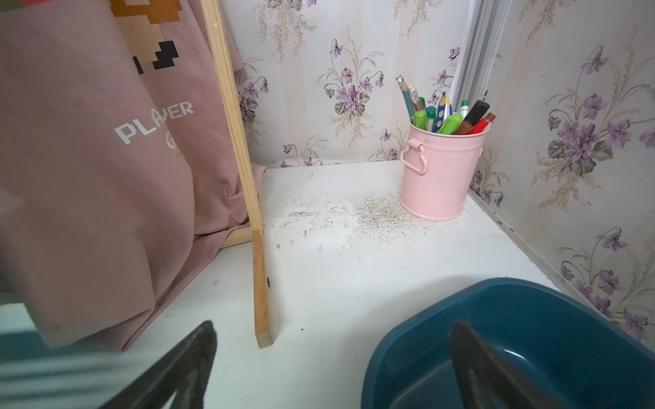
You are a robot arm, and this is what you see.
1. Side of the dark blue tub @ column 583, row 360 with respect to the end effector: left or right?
Right
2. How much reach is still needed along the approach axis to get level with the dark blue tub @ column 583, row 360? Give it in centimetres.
3.1 cm
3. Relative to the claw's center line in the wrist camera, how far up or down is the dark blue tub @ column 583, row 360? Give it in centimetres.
6.6 cm down
